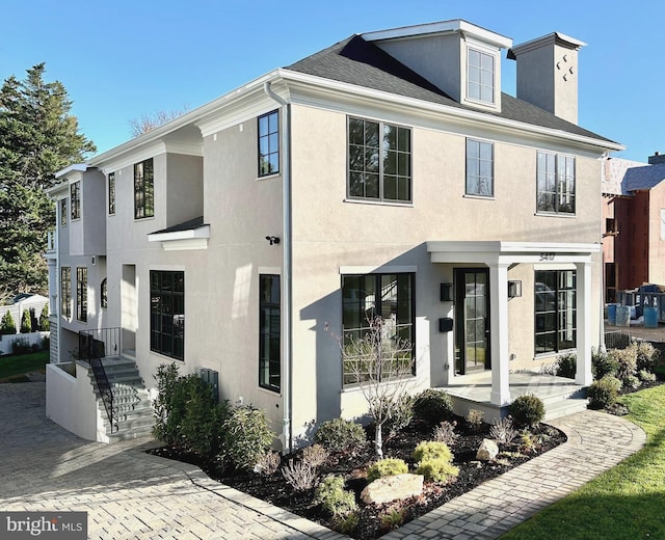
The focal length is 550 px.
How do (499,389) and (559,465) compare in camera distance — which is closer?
(559,465)

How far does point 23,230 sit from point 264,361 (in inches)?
1198

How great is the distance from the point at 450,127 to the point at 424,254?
293cm

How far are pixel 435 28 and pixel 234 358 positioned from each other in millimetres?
8838

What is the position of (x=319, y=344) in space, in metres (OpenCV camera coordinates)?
(-0.24, 1.37, 10.07)

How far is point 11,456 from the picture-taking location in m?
13.2

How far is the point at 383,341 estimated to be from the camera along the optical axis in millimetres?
11016

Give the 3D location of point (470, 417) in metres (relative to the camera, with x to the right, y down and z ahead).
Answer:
(2.59, 2.79, 10.30)

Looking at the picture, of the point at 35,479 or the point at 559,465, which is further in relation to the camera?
the point at 35,479

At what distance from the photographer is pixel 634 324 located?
22500 millimetres

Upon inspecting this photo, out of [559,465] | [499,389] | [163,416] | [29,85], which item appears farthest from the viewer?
[29,85]

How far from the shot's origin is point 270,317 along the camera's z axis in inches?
409

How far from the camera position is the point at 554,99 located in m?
16.6

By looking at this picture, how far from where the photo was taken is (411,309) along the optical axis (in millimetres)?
11516

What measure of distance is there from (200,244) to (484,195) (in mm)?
6827

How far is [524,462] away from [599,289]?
29.9 ft

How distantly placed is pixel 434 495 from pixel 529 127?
367 inches

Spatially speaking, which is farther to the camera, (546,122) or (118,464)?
(546,122)

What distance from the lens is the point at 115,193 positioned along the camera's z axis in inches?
691

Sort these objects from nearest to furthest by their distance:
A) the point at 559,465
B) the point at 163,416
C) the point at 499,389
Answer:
the point at 559,465, the point at 499,389, the point at 163,416

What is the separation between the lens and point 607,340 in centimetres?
1659

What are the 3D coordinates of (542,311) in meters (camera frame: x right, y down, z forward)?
(5.63, 1.10, 14.63)

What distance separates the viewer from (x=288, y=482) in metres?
8.48
